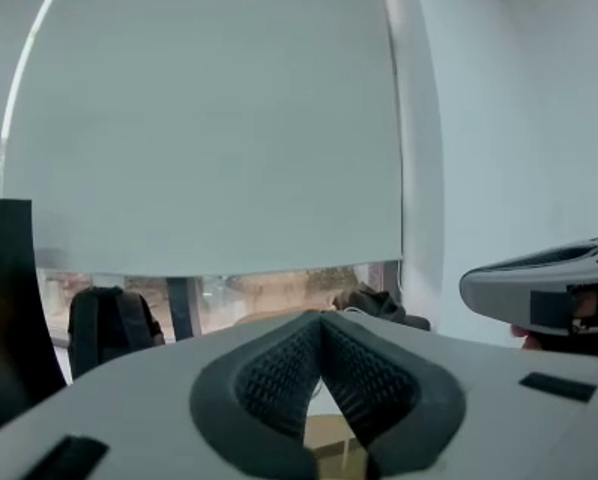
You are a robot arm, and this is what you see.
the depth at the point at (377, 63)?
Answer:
77.5 centimetres
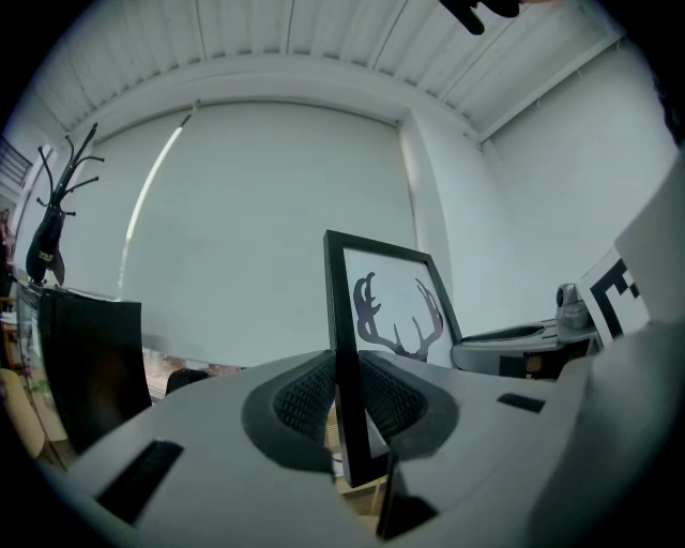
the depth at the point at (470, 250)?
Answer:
76.2 centimetres
